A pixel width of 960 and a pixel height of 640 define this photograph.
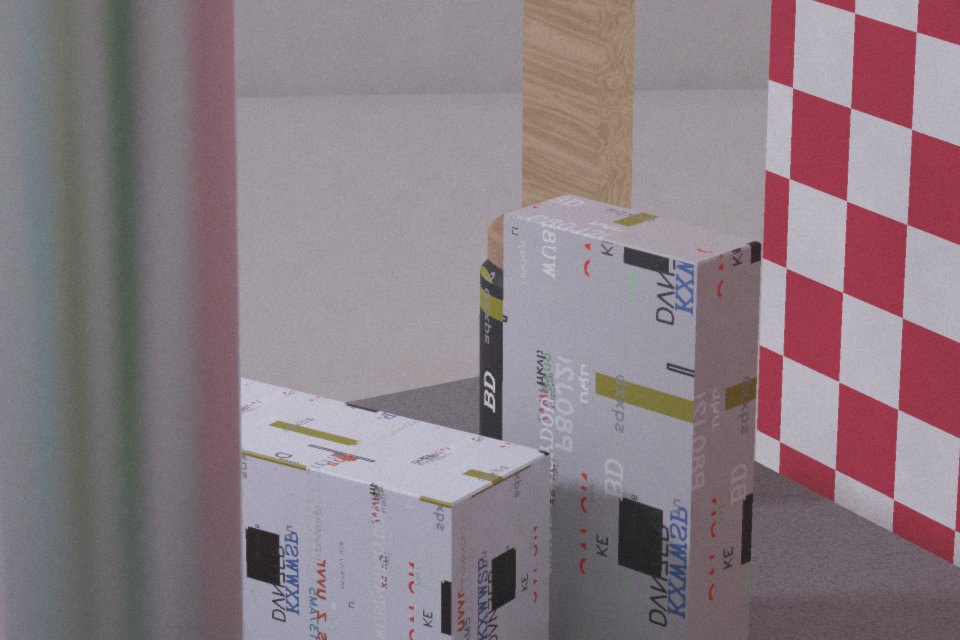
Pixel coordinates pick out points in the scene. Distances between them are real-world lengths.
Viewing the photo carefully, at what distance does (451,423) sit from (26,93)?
29.99 inches

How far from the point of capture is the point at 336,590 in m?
1.12

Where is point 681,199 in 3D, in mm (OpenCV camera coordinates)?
(274, -164, 4155)

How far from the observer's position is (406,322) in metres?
3.65

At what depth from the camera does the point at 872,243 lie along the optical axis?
1488mm

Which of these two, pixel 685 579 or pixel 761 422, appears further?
pixel 761 422

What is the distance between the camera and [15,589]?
2.334ft

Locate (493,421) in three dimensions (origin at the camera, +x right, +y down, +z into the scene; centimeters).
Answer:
(0.6, 4.4, 131.7)

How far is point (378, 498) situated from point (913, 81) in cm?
45.4

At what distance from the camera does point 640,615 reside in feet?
3.75

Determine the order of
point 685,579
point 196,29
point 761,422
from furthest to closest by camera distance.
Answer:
point 761,422 → point 685,579 → point 196,29

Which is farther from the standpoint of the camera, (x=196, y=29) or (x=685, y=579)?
(x=685, y=579)

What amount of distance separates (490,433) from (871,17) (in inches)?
11.81

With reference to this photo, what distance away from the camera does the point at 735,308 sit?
3.636ft

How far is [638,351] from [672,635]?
0.11 meters

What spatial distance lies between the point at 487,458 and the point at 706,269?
0.11 meters

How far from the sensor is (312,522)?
1120 mm

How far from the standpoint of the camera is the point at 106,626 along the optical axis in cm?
70.4

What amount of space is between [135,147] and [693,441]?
469 millimetres

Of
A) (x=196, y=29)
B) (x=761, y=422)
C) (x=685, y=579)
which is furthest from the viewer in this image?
(x=761, y=422)

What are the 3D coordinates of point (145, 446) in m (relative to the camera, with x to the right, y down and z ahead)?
(-0.076, 0.029, 0.693)

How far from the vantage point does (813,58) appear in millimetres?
1505

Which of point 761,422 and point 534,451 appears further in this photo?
point 761,422
